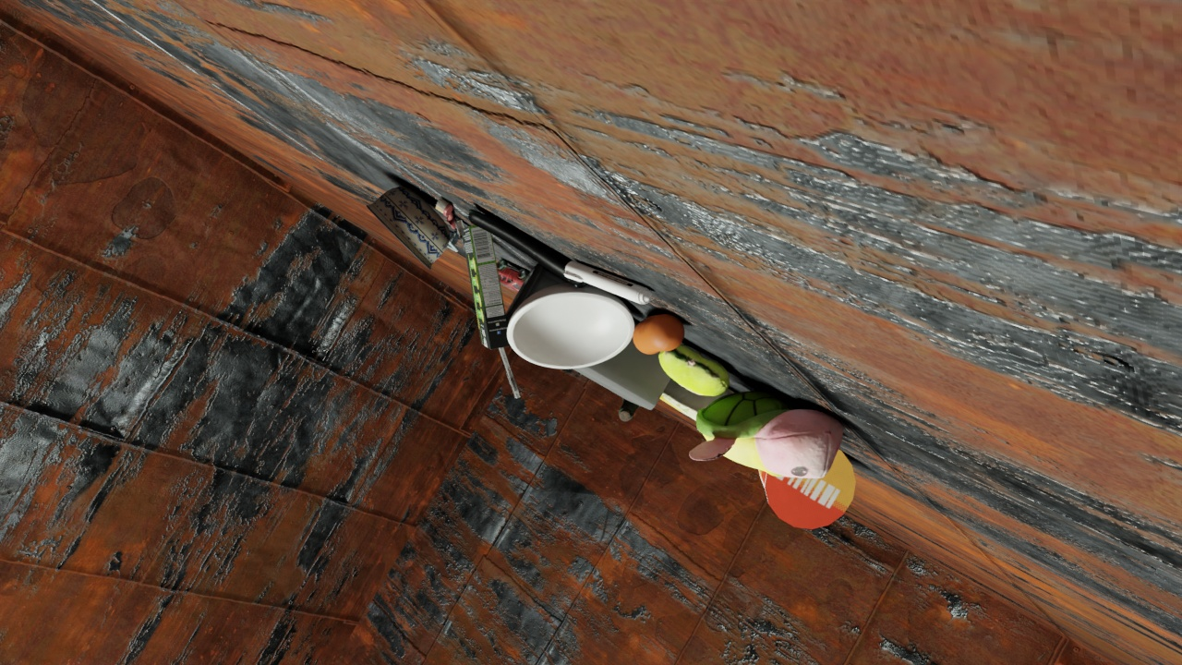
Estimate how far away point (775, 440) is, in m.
0.945
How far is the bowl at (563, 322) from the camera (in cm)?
100.3
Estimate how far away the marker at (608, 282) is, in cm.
84.5
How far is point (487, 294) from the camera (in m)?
1.024
